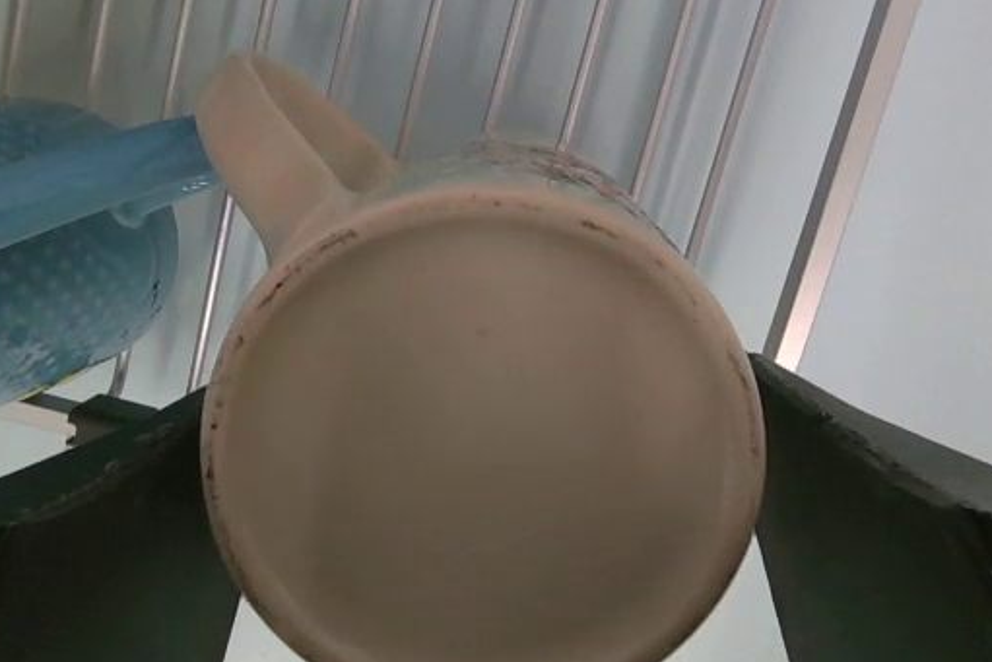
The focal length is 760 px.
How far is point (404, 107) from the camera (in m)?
0.262
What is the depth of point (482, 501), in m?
0.106
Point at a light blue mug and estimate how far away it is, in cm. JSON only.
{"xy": [2, 274], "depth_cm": 16.0}
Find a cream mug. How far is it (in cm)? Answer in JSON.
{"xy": [488, 470], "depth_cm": 10.5}
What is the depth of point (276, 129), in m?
0.150
